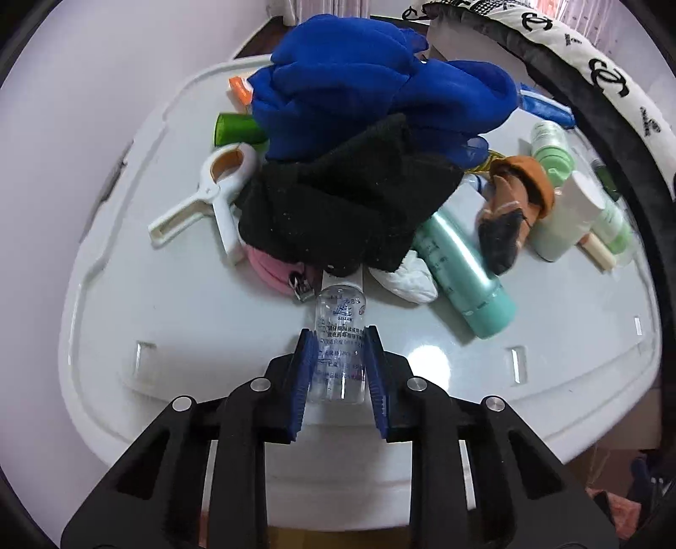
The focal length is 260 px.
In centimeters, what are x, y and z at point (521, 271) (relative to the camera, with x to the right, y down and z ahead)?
(13.2, -0.3, 15.6)

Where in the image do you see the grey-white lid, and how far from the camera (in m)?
(169,304), 0.135 m

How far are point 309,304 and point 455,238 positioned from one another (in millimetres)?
85

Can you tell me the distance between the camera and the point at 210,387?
120mm

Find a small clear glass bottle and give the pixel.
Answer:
(340,338)

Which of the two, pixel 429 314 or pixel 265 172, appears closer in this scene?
pixel 265 172

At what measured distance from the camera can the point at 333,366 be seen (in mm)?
109

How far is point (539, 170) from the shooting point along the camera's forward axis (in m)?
0.140

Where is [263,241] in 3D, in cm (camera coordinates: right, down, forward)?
(-3.4, -1.5, 11.2)

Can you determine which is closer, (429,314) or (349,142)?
(349,142)

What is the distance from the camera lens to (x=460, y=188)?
0.151 m

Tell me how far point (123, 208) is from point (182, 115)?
0.418 feet

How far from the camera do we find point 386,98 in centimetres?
10.5

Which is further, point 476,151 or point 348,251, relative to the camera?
point 476,151

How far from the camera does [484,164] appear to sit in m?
0.167

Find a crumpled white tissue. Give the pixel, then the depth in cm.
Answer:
(408, 279), 12.6 cm

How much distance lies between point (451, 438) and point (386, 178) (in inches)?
3.36

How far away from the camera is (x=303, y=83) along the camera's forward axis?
97 millimetres

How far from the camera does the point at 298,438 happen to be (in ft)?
0.374
